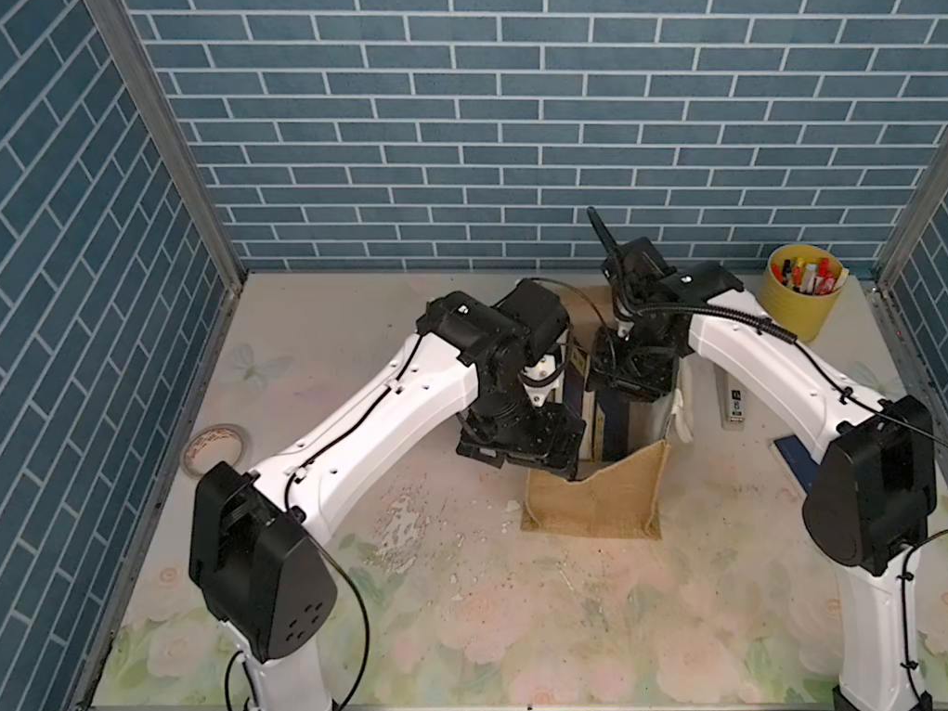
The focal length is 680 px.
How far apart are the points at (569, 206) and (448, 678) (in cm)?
73.6
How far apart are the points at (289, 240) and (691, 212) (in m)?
0.71
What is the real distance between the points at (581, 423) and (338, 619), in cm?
41.2
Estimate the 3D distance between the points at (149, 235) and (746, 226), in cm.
95.6
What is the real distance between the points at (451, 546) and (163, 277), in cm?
60.6
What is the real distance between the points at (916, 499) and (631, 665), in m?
0.41
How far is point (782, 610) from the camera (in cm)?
86.6
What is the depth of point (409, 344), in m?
0.55
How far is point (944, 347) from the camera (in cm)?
111.4
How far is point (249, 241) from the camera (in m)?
1.22
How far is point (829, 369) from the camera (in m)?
0.58
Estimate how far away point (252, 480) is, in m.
0.47
